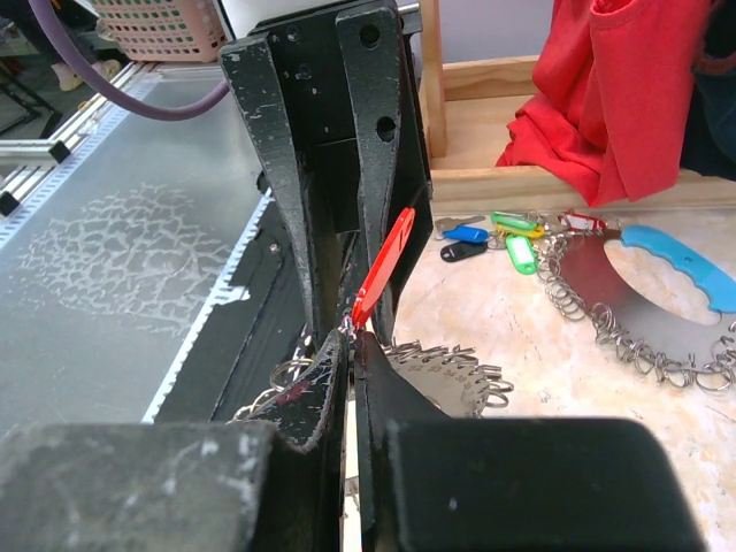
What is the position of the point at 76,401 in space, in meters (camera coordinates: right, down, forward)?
(-0.274, 0.115, 0.419)

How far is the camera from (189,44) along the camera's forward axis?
31.71 inches

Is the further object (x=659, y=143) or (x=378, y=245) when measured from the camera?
(x=659, y=143)

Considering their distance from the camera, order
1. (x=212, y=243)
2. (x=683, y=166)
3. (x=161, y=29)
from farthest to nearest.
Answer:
(x=161, y=29)
(x=212, y=243)
(x=683, y=166)

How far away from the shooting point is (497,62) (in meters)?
0.585

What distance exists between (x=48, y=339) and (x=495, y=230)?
48.3 cm

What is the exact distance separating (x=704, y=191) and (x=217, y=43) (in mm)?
794

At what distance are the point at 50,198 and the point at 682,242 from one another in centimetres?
78.8

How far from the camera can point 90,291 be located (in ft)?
1.662

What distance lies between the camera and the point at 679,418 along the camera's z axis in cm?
32.4

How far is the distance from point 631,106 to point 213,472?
388 millimetres

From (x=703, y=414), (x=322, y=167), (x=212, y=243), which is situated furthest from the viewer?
(x=212, y=243)

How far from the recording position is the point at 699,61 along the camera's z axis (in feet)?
0.908

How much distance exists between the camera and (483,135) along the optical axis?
56.7 centimetres

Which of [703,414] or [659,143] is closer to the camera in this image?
[703,414]

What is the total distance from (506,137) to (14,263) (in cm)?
63.8

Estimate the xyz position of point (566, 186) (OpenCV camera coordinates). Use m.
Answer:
(0.194, -0.091, 0.439)

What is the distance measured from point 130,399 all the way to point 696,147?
531 mm

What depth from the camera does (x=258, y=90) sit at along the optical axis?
0.172 m

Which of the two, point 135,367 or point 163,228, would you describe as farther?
point 163,228

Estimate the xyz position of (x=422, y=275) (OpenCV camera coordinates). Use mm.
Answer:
(54, -4, 447)

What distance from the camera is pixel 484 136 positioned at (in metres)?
0.565

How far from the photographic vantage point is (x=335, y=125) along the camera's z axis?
193 millimetres
